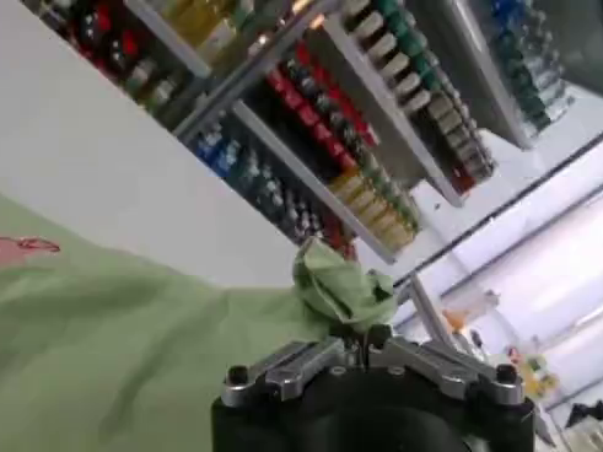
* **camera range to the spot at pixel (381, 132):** 1.68 metres.
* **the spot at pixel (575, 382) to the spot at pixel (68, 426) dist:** 4.24 metres.
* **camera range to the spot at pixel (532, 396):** 1.39 metres.
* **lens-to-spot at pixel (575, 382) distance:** 3.35 metres.
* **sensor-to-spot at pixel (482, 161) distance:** 1.50 metres.
